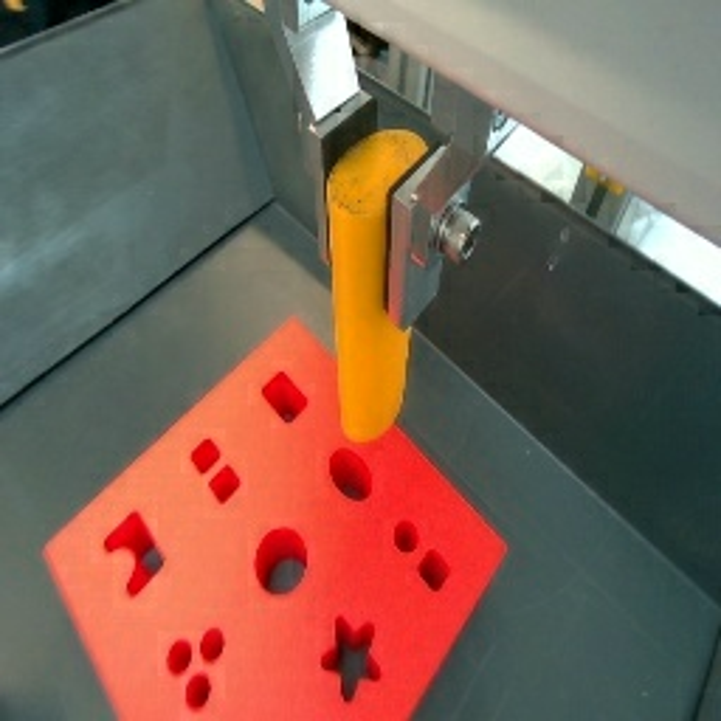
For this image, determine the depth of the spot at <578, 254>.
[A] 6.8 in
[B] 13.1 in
B
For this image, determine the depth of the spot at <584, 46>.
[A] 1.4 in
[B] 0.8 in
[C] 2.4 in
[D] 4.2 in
C
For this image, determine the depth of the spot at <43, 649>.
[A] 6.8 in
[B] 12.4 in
B
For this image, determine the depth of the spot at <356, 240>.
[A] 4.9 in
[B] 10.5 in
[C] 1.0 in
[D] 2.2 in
A
